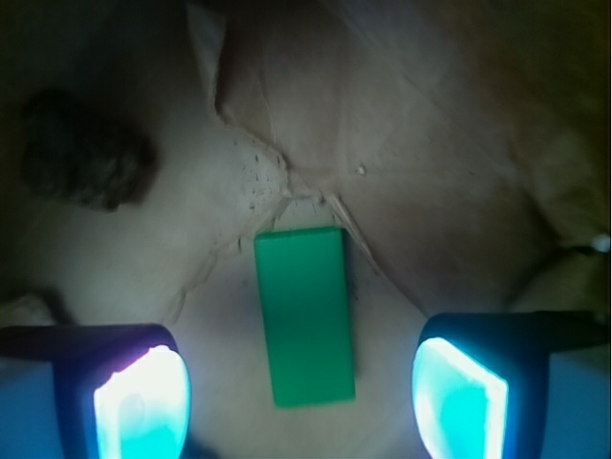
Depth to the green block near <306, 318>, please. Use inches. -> 4.1 inches.
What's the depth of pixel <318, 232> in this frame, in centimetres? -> 10.3 centimetres.
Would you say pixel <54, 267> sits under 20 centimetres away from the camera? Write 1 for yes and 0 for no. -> 1
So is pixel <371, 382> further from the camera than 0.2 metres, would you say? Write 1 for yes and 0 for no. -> 0
